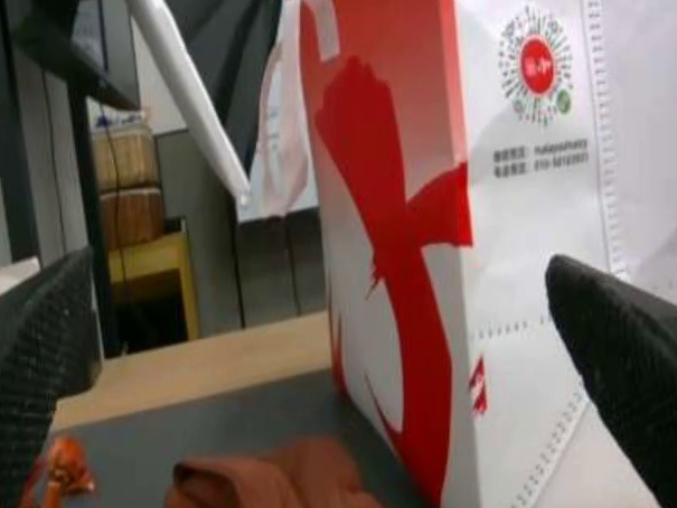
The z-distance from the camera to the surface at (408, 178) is 299 millimetres.
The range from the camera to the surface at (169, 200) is 2694 millimetres.
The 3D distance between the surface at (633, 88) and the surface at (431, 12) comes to 114 millimetres.
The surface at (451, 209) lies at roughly 272 millimetres from the camera.
